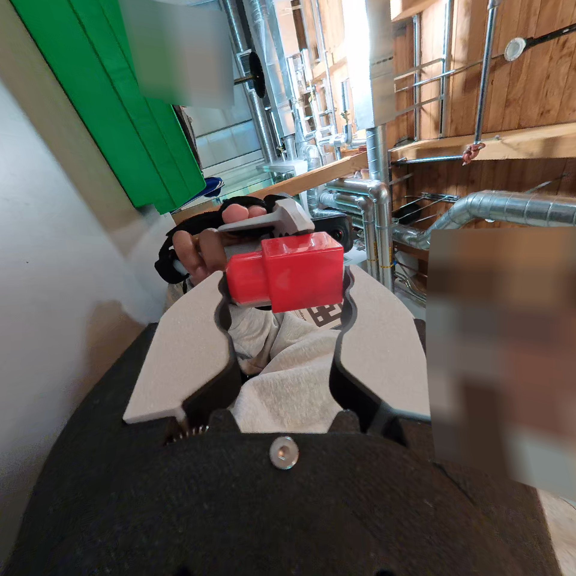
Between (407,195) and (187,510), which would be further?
(407,195)

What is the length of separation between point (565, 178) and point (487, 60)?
3.778 feet

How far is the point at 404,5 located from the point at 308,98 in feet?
7.812

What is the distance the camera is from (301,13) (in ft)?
12.871

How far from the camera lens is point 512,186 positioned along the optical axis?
7.532ft

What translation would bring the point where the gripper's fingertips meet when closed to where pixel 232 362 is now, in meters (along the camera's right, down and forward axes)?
(-0.016, 0.032, -0.071)

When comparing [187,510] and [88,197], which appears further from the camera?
[88,197]

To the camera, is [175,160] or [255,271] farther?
[175,160]

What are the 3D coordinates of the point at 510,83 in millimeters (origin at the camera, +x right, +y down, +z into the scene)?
(1852, -1702, 2012)

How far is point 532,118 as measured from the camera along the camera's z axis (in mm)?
1980

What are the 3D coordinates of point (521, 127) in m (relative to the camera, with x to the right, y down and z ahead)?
(1.996, -1.373, 2.062)

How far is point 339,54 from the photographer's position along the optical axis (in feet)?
10.505

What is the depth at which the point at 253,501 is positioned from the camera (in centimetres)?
4.3

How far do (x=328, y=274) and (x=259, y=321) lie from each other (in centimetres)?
31.2

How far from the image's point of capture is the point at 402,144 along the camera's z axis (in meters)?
3.102

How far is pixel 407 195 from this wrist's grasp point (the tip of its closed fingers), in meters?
3.985

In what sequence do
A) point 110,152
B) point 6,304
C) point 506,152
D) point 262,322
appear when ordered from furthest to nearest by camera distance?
1. point 506,152
2. point 262,322
3. point 110,152
4. point 6,304

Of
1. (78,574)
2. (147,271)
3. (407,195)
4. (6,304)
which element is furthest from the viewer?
(407,195)

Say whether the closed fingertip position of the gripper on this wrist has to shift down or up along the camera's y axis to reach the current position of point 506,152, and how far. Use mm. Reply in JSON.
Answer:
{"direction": "up", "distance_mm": 1059}

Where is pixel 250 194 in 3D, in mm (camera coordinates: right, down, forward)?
(-429, -1079, 2800)

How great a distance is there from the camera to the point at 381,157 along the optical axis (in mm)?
2655

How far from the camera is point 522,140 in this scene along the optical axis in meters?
1.796

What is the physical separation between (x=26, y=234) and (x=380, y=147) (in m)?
3.096

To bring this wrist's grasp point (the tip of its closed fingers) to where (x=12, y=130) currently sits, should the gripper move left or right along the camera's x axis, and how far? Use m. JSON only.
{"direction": "left", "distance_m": 0.176}

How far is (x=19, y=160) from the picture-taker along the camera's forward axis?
0.150 metres

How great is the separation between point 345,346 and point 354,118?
356.6cm
